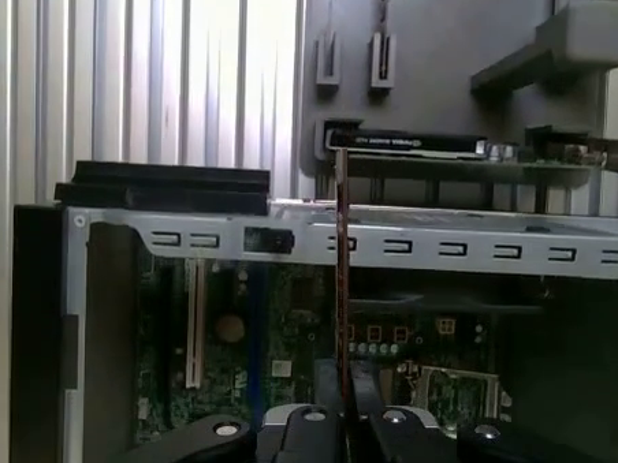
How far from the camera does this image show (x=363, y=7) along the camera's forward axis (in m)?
0.364

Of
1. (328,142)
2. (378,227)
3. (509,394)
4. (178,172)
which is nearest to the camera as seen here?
(378,227)

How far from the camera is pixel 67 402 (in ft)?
0.725

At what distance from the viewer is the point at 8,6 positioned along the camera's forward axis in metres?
0.363

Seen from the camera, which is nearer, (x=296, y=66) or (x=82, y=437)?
(x=82, y=437)

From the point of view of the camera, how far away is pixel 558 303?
11.93 inches

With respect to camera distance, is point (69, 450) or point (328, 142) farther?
point (328, 142)

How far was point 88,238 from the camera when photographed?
21.6cm

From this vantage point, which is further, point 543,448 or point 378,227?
point 378,227

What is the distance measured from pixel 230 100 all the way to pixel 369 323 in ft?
0.598

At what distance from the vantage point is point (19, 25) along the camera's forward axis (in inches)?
14.35

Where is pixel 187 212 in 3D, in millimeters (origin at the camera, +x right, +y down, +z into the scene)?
(-50, -8, 221)

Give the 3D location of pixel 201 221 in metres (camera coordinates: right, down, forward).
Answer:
(-0.042, -0.004, 0.210)

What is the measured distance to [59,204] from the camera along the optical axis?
8.56 inches

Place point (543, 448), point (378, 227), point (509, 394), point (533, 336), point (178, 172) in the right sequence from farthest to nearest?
1. point (509, 394)
2. point (533, 336)
3. point (178, 172)
4. point (378, 227)
5. point (543, 448)

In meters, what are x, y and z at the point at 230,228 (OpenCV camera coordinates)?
(-0.031, -0.001, 0.211)

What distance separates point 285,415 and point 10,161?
1.086 ft

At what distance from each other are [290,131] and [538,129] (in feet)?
0.549

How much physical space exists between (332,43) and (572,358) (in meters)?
0.240

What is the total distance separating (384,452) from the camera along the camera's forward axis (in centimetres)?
10.4

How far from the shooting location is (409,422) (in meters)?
0.118

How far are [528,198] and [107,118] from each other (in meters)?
0.304

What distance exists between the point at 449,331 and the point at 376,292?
0.157 meters
